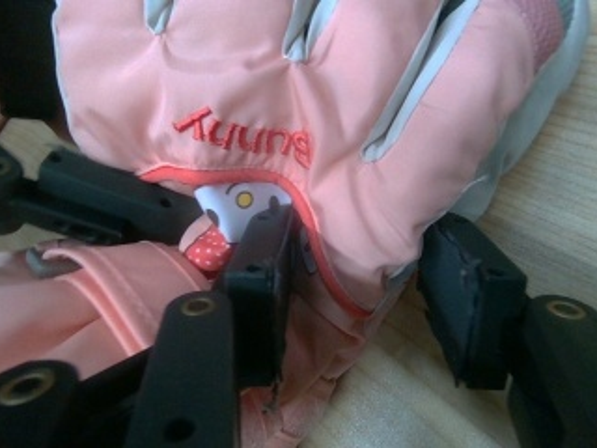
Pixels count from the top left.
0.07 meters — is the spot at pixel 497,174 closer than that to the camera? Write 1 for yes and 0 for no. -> 0
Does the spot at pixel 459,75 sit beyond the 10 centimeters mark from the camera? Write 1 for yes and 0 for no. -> 0
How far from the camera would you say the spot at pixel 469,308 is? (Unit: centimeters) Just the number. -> 7.1
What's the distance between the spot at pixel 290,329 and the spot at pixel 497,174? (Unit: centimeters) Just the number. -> 7.2
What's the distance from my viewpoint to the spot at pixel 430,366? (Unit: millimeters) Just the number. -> 110
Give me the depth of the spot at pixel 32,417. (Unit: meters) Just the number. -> 0.048
